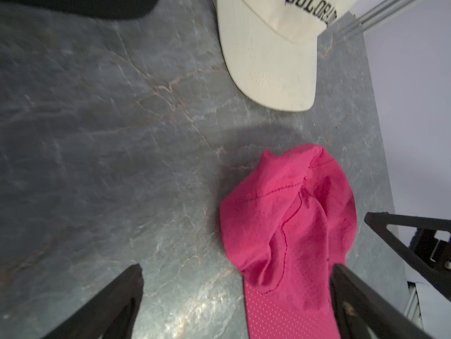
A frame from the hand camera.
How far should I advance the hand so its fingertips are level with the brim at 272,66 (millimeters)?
The approach-axis offset between the TCP and the brim at 272,66 is 184 mm.
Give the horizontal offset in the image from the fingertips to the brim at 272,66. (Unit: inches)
Lining my fingers up with the brim at 272,66 takes a sideways move of 1.8 in to the right.
